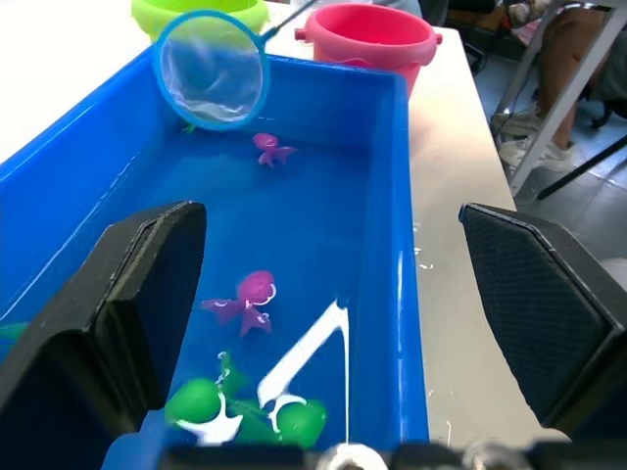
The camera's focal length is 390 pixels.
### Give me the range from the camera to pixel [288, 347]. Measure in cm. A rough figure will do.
About 18 cm.

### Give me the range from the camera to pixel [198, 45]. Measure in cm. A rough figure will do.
About 26 cm.

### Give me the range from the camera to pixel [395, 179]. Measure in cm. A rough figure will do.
About 19 cm.

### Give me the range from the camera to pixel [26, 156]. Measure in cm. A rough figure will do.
About 18 cm.

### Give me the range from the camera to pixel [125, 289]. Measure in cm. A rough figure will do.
About 6 cm.

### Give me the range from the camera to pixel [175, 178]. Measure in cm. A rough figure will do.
About 27 cm.

